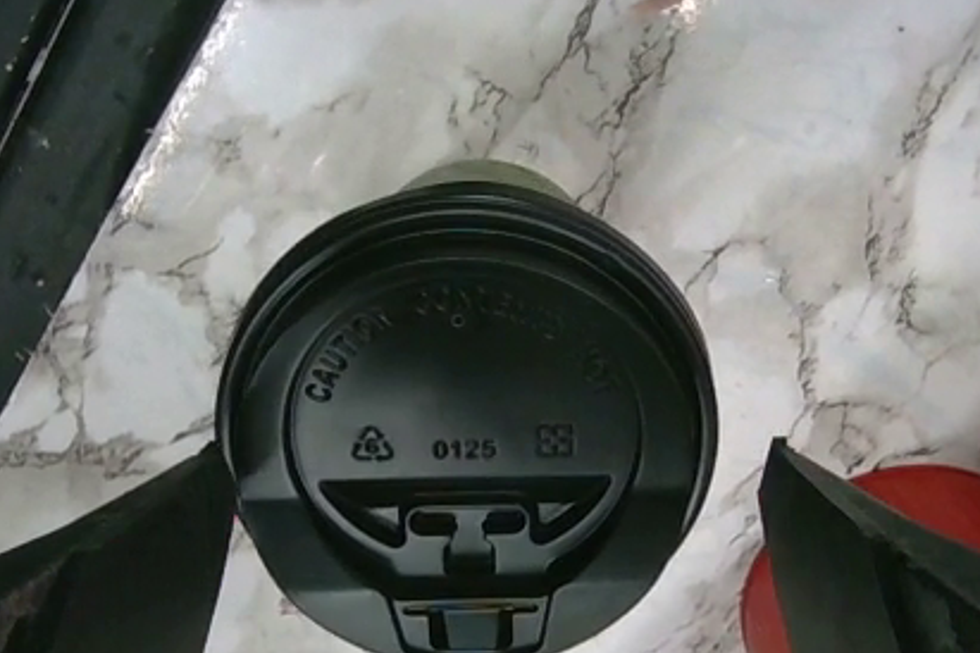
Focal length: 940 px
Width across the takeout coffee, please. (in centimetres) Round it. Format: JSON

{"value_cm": 8}

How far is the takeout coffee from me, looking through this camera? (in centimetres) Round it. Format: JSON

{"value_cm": 16}

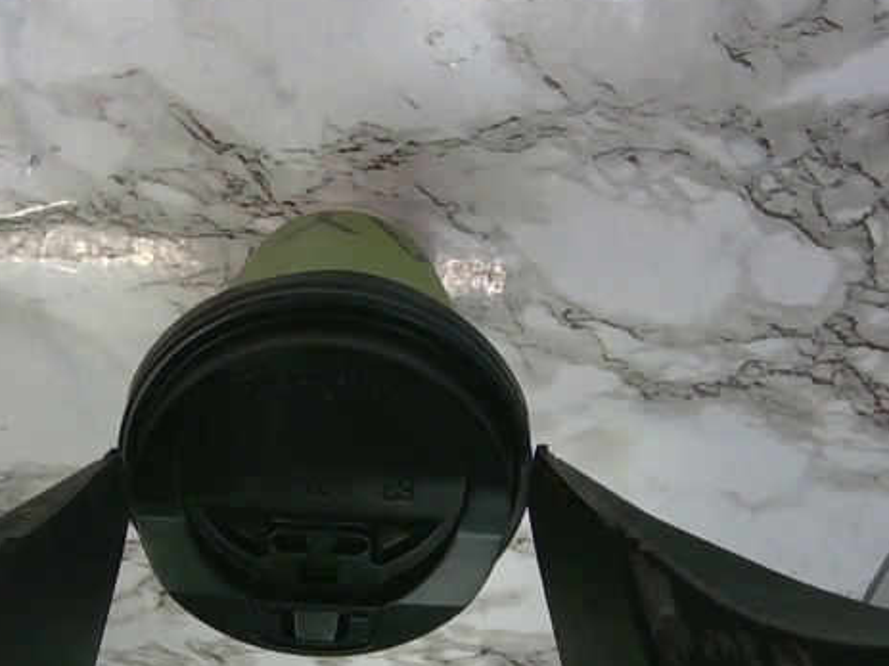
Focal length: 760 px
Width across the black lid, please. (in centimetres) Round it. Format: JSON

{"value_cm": 9}

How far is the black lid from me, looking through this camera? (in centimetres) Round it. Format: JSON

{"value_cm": 15}

